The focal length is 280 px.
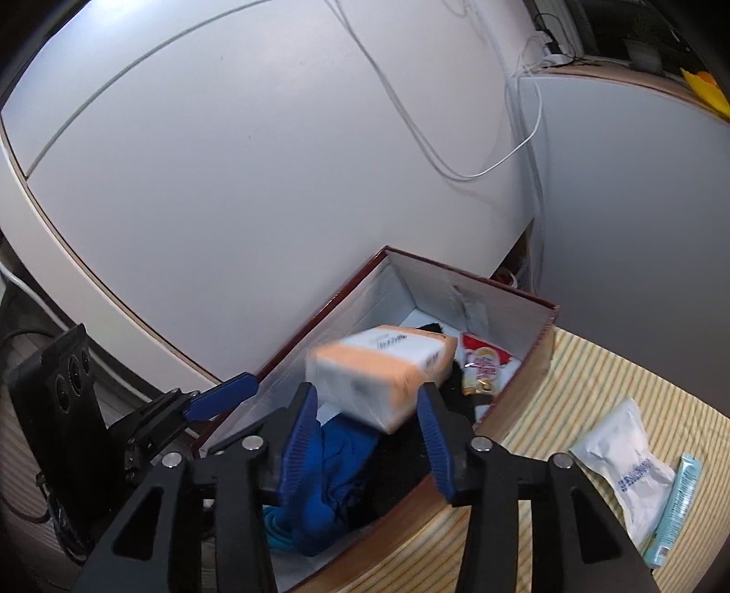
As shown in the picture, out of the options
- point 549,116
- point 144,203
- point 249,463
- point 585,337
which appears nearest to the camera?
point 249,463

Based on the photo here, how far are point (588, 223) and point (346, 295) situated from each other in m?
0.504

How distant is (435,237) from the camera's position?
13.48 inches

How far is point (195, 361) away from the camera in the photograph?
0.218 metres

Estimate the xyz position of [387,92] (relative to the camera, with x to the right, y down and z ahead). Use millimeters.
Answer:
(22, -228, 219)

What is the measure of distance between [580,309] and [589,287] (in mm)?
86

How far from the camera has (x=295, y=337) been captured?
260 millimetres

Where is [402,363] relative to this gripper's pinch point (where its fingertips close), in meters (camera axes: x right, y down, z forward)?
(0.023, -0.006, 0.052)

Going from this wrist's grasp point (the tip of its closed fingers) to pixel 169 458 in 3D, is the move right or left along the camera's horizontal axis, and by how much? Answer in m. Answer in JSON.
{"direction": "left", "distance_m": 0.060}

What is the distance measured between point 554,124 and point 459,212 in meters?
0.274

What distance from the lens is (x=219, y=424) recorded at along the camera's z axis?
0.782ft

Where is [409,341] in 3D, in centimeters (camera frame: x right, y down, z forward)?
(3.4, 1.9, 21.6)

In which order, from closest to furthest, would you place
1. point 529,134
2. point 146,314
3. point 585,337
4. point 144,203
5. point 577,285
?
point 144,203 → point 146,314 → point 529,134 → point 577,285 → point 585,337

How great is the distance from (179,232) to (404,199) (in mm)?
228

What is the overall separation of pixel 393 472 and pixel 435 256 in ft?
0.872

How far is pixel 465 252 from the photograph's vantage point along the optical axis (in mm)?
396

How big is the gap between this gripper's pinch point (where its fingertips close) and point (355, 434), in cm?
10.7

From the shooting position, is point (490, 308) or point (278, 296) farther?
point (278, 296)

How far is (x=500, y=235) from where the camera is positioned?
0.443 metres

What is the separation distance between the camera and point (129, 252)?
152mm

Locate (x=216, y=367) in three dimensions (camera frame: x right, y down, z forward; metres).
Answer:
(-0.138, 0.046, 0.232)

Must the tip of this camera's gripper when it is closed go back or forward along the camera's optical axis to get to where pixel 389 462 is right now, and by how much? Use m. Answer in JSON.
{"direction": "forward", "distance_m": 0.069}

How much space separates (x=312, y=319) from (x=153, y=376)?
15.9 centimetres

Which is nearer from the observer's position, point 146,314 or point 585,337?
point 146,314

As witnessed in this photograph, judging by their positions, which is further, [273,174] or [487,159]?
[487,159]

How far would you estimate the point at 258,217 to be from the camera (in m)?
0.209

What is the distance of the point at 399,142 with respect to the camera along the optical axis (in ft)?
0.834
